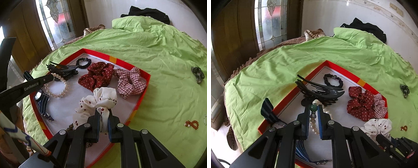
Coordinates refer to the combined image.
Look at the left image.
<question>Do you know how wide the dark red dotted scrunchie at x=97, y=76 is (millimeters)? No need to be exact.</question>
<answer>Approximately 69 mm.</answer>
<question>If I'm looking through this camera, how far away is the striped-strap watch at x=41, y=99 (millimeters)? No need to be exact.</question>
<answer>Approximately 174 mm.</answer>
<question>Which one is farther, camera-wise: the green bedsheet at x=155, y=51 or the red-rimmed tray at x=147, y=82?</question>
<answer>The green bedsheet.</answer>
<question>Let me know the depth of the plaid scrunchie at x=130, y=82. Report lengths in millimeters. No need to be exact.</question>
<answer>Approximately 177 mm.</answer>
